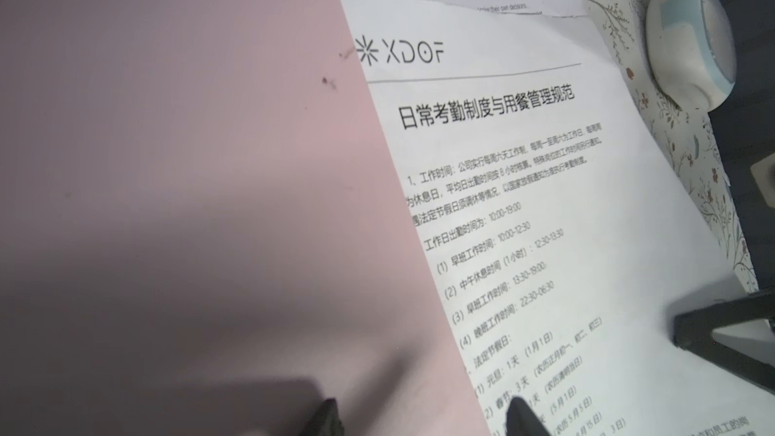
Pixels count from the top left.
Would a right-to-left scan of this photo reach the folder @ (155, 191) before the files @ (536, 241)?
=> no
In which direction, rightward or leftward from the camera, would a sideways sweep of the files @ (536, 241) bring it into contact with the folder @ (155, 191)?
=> leftward
